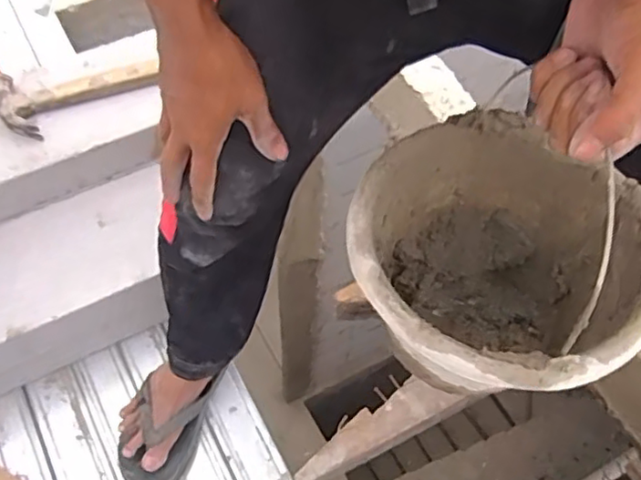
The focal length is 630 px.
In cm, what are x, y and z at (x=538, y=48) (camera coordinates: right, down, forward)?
(19.9, -17.3, 61.0)

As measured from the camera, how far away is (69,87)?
1.015 metres

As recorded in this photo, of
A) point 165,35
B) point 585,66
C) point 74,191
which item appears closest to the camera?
point 585,66

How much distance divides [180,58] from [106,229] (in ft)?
1.874

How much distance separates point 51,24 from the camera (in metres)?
1.518

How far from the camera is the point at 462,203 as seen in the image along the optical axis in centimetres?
65.7

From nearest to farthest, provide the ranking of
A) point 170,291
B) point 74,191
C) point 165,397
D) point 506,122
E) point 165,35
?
1. point 165,35
2. point 506,122
3. point 170,291
4. point 165,397
5. point 74,191

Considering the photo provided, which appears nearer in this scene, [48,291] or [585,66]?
[585,66]

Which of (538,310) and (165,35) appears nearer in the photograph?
(165,35)

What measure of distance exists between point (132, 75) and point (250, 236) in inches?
18.96

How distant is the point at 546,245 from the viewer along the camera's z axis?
64.5 centimetres

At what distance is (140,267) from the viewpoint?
95.5cm

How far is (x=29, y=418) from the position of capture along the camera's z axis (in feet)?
3.199

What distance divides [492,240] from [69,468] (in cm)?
70.9

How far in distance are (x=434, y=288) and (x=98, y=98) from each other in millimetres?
647

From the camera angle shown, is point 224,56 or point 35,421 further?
point 35,421

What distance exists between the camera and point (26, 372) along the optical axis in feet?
3.226

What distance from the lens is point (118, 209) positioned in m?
1.026

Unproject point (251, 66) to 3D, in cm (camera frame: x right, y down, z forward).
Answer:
(-5.4, -13.1, 50.5)

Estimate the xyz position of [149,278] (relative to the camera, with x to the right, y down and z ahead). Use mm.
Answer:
(-256, 59, 944)

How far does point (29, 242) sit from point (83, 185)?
0.125 metres

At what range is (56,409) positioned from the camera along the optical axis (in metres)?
0.987

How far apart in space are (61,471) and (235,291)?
1.392 ft
